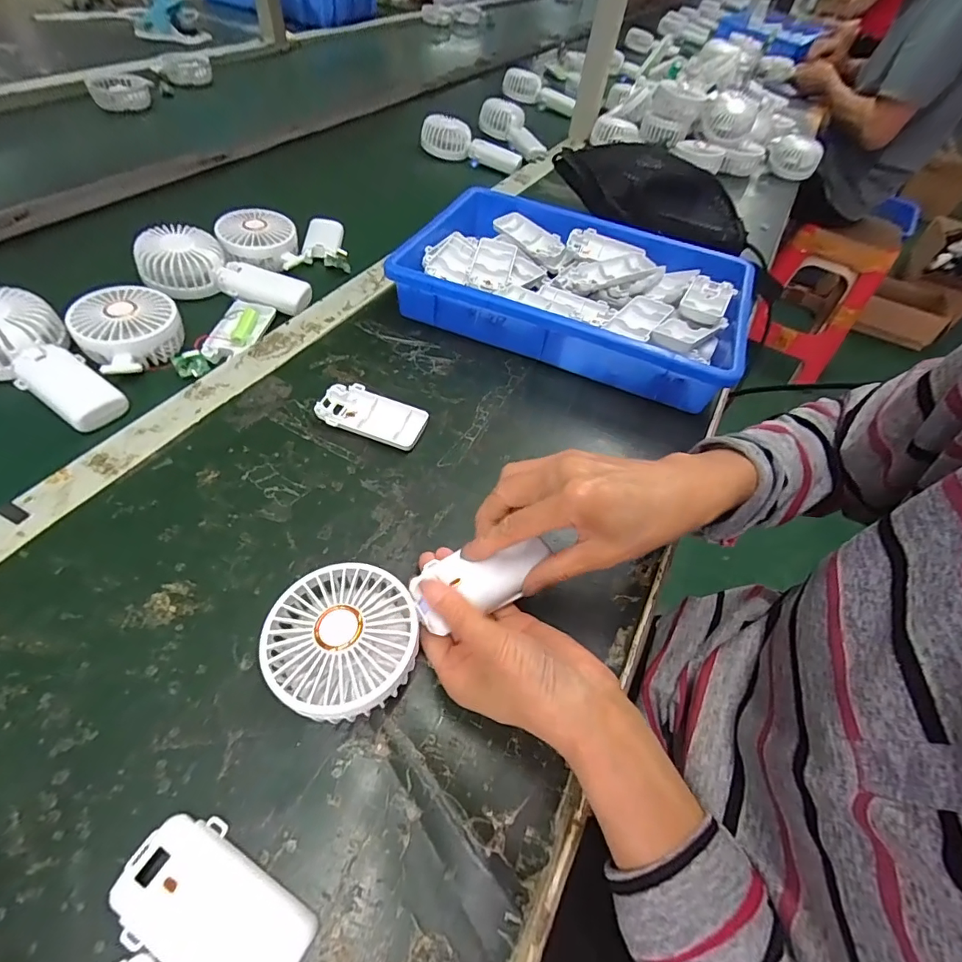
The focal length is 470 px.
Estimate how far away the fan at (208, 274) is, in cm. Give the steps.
Edge pixels: (134, 261), (310, 285)
Actual span ≈ 19.4 cm
Span in the image = √((310 - 134)² + (285 - 261)²) = 178 px
Distance = focal length · actual span / span in the image = 470 · 19.4 / 178 = 51.2 cm
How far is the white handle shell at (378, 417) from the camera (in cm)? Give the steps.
Edge pixels: (316, 401), (420, 437)
Actual span ≈ 9.7 cm
Span in the image = √((420 - 316)² + (437 - 401)²) = 110 px
Distance = focal length · actual span / span in the image = 470 · 9.7 / 110 = 41.4 cm
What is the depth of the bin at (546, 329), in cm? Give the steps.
Edge pixels: (392, 253), (746, 352)
Actual span ≈ 42.1 cm
Span in the image = √((746 - 392)² + (352 - 253)²) = 368 px
Distance = focal length · actual span / span in the image = 470 · 42.1 / 368 = 53.8 cm
